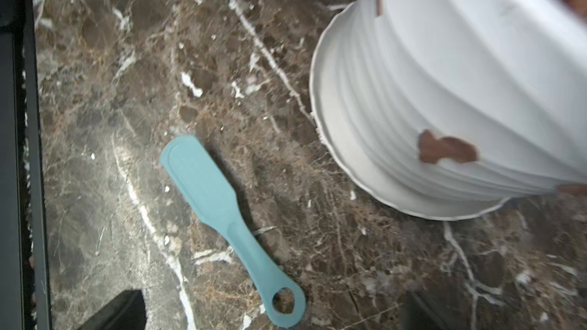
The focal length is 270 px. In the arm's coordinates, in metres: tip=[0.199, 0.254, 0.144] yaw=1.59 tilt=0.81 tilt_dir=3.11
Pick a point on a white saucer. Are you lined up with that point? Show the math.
White saucer: at (340, 140)
Going straight down, the gripper lands at: (261, 272)
Offset right in the picture ≈ 0.067 m
Offset up in the picture ≈ 0.102 m
Picture right, in the arm's axes = (cos(yaw), sin(yaw)) = (cos(1.59), sin(1.59)) = (-0.019, 1.000)
Picture up, in the arm's axes = (-sin(yaw), cos(yaw)) = (-1.000, -0.019)
Move = offset right · picture right + offset up · picture up = 0.067 · (-0.019, 1.000) + 0.102 · (-1.000, -0.019) = (-0.103, 0.065) m
New position = tip + move = (0.199, 0.254) + (-0.103, 0.065) = (0.096, 0.319) m
Distance to move = √((-0.103)² + 0.065²) = 0.122 m
Lined up (within 0.02 m)? 0.122 ≥ 0.02, so no
